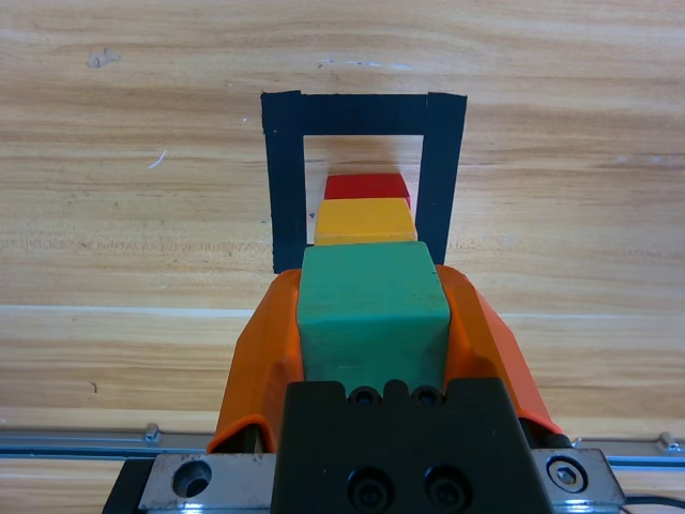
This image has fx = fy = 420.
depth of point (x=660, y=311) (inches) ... 10.4
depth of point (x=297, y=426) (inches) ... 2.8
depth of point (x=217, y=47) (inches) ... 7.9
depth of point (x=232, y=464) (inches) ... 3.0
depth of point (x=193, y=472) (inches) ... 3.1
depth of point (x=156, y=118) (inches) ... 8.5
